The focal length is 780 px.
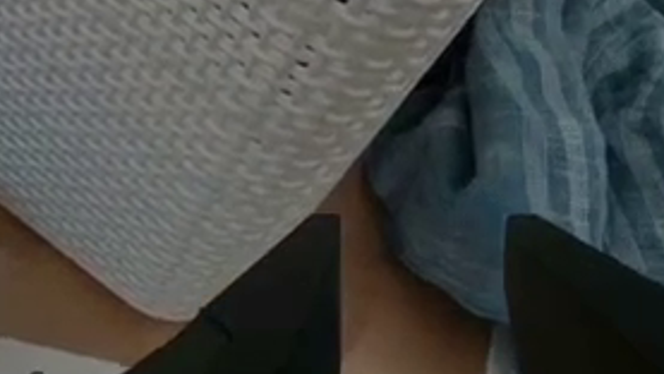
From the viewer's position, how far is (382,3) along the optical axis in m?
0.112

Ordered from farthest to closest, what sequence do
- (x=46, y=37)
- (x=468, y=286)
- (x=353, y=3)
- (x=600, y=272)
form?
(x=468, y=286) > (x=46, y=37) > (x=353, y=3) > (x=600, y=272)

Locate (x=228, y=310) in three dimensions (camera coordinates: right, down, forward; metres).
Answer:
(-0.010, 0.012, 0.077)

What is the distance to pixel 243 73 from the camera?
131 millimetres

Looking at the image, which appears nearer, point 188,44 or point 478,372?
point 188,44

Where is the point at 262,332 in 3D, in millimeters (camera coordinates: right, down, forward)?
(-6, 13, 72)

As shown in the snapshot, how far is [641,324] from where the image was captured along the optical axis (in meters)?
0.073

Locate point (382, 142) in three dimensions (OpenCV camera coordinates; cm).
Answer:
(1.8, -1.6, 27.1)

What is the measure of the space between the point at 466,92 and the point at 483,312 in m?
0.070

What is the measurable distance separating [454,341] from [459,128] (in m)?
0.068

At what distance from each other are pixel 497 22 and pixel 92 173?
0.477 ft

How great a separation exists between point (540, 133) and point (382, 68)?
4.86 inches

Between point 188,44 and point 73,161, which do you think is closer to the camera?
point 188,44

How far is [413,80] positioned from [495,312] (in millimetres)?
121

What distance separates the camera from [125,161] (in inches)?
6.47

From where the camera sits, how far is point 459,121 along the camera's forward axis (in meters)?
0.246

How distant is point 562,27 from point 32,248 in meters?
0.192

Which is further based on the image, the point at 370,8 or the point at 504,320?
the point at 504,320

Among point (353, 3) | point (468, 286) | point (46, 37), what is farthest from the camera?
point (468, 286)

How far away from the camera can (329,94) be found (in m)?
0.129

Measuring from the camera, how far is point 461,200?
0.228 m

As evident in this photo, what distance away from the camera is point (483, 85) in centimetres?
24.4

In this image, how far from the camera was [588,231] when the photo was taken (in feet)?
0.768
